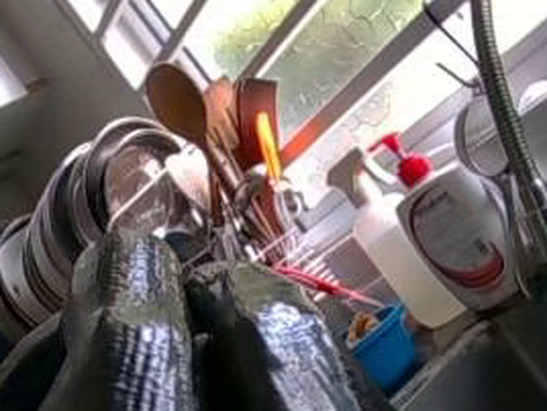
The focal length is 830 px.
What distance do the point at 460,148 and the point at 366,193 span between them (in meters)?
0.121

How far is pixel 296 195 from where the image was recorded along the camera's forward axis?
0.972 metres

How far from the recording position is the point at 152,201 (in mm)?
966

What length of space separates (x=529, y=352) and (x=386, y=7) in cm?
37.7

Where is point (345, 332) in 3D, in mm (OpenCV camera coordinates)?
(85, 152, 986)

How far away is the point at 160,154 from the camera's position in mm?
992

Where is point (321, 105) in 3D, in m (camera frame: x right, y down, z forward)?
(0.052, -0.115, 0.978)

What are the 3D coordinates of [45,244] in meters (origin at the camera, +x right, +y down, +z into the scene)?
(-0.310, 0.050, 1.076)

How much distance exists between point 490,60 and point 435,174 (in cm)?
24.7

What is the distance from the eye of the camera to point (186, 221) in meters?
0.960

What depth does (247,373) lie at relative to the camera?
6.8 cm

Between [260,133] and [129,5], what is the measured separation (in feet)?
1.186

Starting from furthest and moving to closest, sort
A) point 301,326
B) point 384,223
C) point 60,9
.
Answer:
point 60,9 > point 384,223 > point 301,326

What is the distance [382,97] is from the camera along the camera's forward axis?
0.881 metres

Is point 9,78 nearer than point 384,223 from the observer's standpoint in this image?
No

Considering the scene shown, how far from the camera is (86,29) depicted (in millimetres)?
1177

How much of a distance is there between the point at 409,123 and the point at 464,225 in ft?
0.482

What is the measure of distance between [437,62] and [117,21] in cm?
54.3

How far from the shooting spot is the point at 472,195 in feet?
2.568

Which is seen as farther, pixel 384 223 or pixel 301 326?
pixel 384 223

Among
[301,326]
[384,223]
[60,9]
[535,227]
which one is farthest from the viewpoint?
[60,9]

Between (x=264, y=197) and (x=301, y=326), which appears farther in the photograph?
(x=264, y=197)

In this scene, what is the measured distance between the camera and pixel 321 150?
3.172ft
